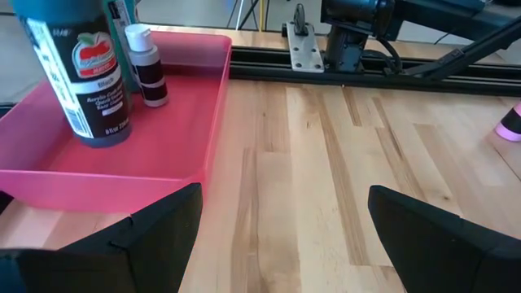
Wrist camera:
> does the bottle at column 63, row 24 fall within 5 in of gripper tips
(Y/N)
N
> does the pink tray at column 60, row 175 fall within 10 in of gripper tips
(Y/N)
Y
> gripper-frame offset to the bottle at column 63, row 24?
6.3 in left, 3.0 in up, 4.8 in forward
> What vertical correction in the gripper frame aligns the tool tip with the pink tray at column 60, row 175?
1.1 in down
